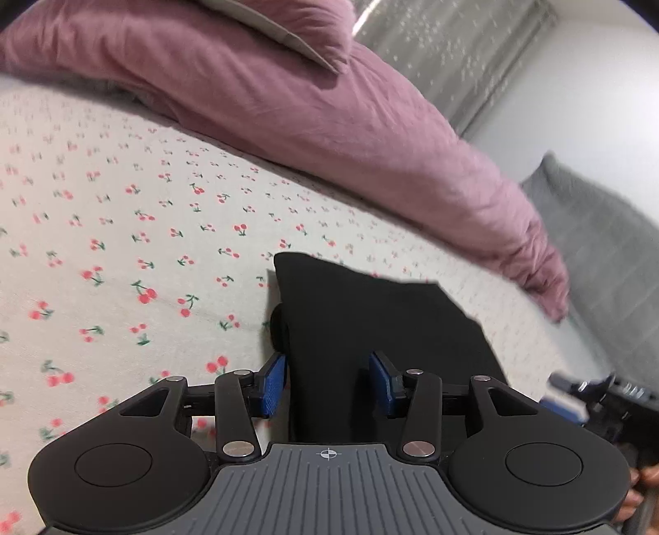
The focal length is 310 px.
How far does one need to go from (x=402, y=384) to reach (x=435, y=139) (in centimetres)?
47.2

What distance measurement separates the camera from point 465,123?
207.7 cm

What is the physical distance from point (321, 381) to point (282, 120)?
0.332m

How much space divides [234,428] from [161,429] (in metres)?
0.019

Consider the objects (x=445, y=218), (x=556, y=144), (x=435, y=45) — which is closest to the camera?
(x=445, y=218)

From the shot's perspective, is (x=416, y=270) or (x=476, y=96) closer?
(x=416, y=270)

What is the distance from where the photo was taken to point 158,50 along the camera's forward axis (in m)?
0.257

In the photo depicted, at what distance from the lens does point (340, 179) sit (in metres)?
0.422

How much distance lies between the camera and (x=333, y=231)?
1.076 ft

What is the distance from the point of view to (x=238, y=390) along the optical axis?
0.087m

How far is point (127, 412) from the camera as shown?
0.069m

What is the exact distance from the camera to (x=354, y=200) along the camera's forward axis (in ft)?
1.498

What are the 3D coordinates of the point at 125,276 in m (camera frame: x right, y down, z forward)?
(-0.112, -0.004, 0.141)

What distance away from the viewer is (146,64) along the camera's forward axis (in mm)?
264

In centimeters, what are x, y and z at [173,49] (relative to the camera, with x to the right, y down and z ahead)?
(-19.8, -29.6, 26.4)

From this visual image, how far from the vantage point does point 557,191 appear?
1.312m

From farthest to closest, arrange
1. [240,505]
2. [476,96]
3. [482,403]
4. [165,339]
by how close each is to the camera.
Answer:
[476,96] → [165,339] → [482,403] → [240,505]

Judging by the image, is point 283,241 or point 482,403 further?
point 283,241

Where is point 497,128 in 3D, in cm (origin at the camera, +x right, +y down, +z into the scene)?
(134.4, -125.6, 197.6)

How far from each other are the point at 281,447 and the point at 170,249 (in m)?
0.158

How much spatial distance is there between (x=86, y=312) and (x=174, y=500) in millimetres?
116

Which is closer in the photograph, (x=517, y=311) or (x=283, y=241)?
(x=283, y=241)

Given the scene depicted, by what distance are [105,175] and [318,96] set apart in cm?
28.9
